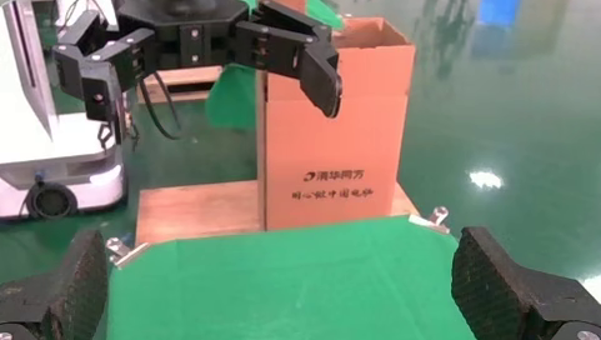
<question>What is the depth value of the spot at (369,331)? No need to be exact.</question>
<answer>78 cm.</answer>
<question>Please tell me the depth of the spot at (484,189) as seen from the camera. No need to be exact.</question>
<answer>246 cm.</answer>
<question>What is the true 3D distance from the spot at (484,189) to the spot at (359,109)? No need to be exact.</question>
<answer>112 cm.</answer>
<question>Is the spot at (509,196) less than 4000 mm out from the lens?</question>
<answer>Yes.</answer>
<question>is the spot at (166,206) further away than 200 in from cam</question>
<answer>No.</answer>
